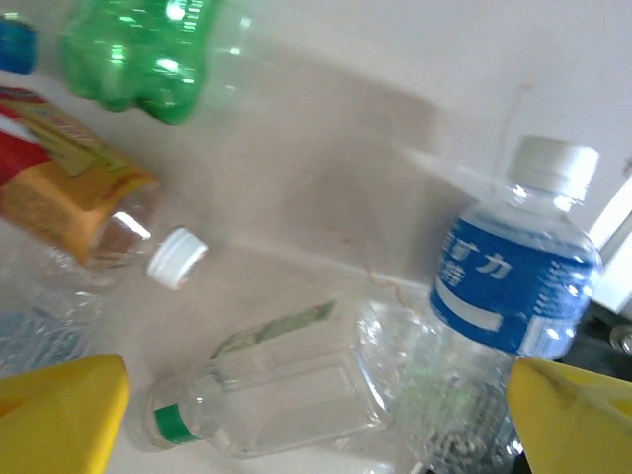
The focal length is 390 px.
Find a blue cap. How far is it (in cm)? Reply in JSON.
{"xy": [18, 39], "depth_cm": 18.6}
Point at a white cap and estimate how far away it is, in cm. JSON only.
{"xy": [560, 167], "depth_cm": 15.0}
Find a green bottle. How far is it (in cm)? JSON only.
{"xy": [132, 53], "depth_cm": 16.3}
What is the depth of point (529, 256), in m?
0.150
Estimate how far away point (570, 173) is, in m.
0.150
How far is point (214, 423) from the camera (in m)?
0.212
